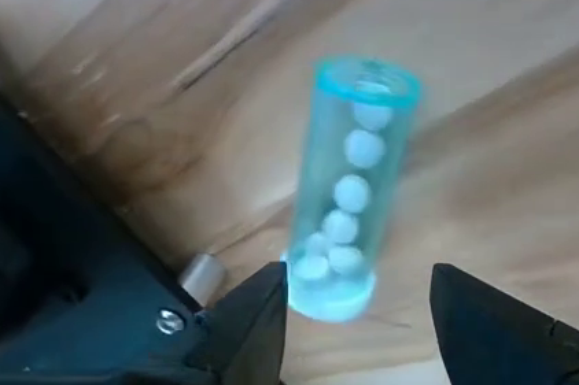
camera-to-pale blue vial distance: 4.6 in
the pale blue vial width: 1.0 in
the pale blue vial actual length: 2.9 in
